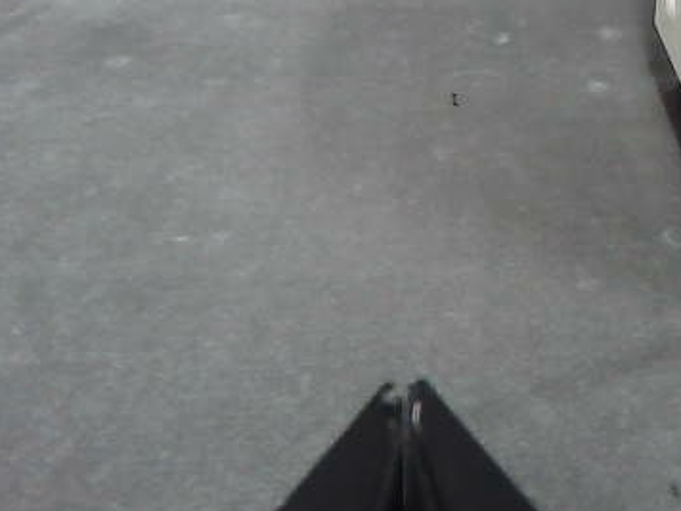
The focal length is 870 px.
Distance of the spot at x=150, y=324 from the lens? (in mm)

approx. 330 mm

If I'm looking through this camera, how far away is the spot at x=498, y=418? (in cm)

approx. 27.6 cm

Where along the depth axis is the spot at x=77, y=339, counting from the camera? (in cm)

approx. 32.7 cm

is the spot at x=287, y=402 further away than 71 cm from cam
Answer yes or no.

no

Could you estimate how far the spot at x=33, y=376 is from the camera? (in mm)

approx. 314 mm

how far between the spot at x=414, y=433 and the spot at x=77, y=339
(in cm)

approx. 24.7 cm

